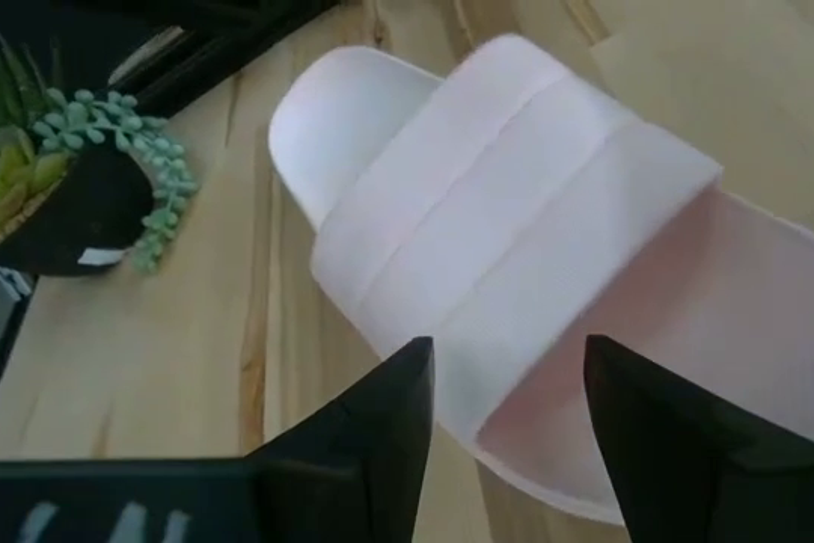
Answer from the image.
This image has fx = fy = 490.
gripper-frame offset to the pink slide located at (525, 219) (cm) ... right 0.2, up 2.7, forward 1.6
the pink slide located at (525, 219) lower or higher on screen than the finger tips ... higher
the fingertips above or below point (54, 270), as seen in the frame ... below
